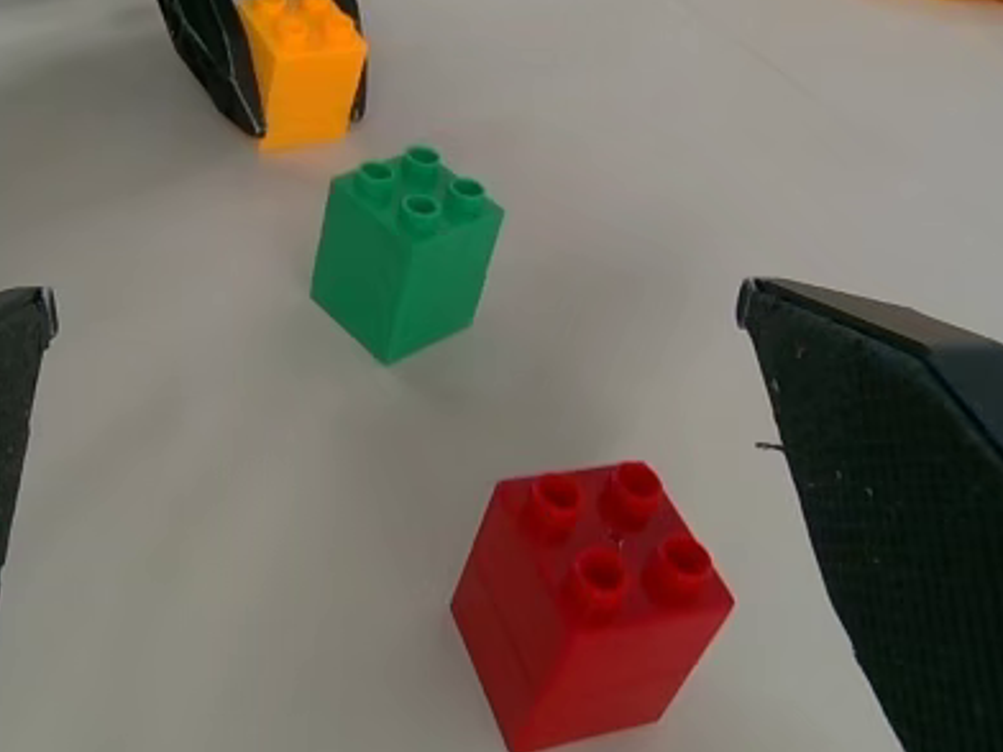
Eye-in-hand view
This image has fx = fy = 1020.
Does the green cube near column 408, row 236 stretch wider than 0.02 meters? yes
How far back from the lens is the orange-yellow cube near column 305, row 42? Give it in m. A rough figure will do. Approximately 0.30 meters.
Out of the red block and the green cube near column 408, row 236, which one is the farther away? The green cube lies farther out.
